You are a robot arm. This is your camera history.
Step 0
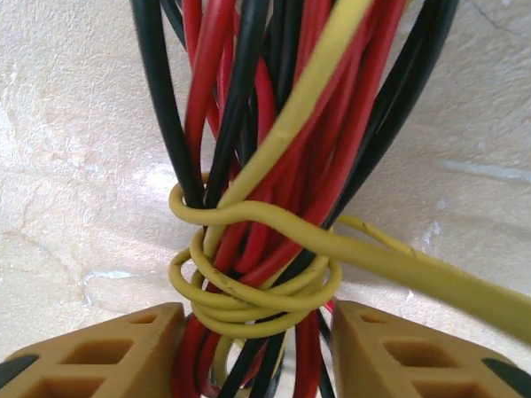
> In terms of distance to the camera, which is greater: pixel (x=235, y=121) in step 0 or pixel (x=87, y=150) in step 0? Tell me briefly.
The farther one is pixel (x=87, y=150) in step 0.
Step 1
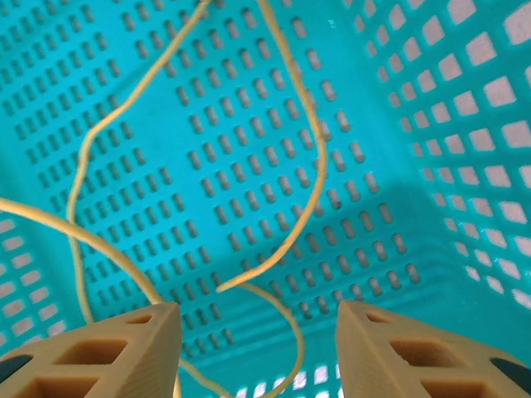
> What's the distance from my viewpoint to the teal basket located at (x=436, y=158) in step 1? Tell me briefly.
It's roughly 0.126 metres from the lens.
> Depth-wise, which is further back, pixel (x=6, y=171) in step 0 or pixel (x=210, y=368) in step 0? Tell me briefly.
Pixel (x=6, y=171) in step 0 is more distant.
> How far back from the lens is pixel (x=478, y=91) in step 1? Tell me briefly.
Depth: 0.088 metres.
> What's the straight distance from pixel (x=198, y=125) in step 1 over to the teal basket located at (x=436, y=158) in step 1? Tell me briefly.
It's about 0.107 metres.
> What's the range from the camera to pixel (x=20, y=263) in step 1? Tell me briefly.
Maybe 0.186 metres.
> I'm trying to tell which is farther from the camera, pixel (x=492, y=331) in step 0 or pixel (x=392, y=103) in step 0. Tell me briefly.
Looks like pixel (x=492, y=331) in step 0.
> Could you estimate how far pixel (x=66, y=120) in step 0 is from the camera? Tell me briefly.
0.101 metres or so.
